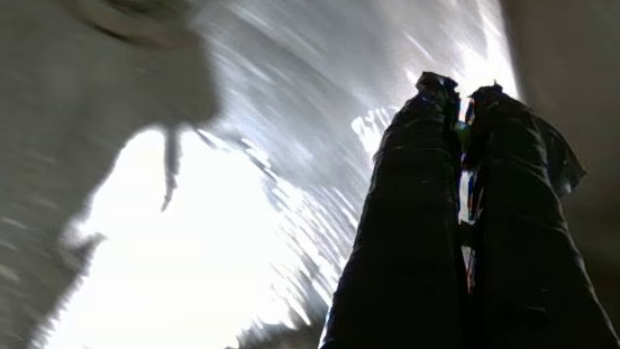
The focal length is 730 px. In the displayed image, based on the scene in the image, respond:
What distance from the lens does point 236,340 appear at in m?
0.51

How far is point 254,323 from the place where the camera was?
0.51 meters

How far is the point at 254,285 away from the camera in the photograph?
0.51 metres

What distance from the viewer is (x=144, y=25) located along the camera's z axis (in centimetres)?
47.4

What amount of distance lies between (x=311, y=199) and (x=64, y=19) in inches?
7.60

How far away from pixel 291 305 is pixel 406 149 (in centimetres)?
40.8

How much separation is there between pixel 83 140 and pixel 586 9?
31.9 cm

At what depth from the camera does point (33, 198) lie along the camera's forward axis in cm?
46.5

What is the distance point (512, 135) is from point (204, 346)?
414 mm

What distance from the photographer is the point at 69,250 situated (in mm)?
474

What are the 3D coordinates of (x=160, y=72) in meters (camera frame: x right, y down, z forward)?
(-0.093, -0.065, 0.480)

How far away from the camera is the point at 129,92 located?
18.71 inches

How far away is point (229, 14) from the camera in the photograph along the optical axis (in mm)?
488

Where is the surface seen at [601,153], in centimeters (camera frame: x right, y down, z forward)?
(18.8, -1.4, 45.6)

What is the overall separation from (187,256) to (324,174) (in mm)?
107

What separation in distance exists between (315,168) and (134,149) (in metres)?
0.12

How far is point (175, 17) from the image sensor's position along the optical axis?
1.572ft

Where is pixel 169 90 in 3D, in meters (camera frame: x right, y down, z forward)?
(-0.088, -0.054, 0.482)
